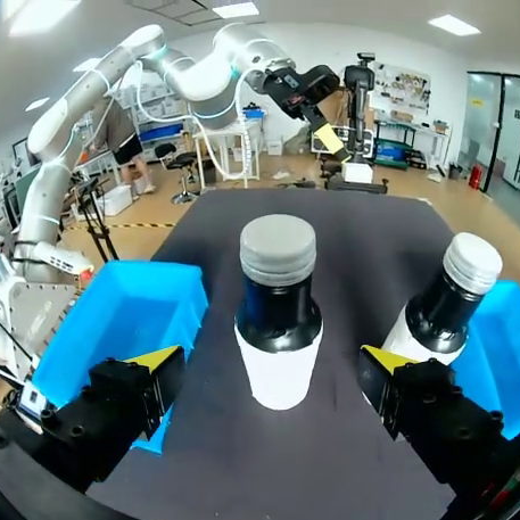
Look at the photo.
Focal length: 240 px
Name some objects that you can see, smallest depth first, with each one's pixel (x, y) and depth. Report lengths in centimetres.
black bottle: [279, 329], 13.9 cm
black bottle: [434, 323], 13.9 cm
blue plastic bin: [130, 308], 31.2 cm
black office chair: [165, 153], 215.2 cm
white storage bin: [117, 199], 216.8 cm
blue plastic bin: [249, 114], 256.7 cm
red fire extinguisher: [476, 175], 283.6 cm
white storage bin: [147, 92], 292.6 cm
pegboard: [397, 88], 292.7 cm
white storage bin: [171, 106], 316.7 cm
white storage bin: [155, 109], 318.3 cm
blue plastic bin: [151, 134], 336.8 cm
white workbench: [437, 155], 349.7 cm
white storage bin: [274, 148], 360.2 cm

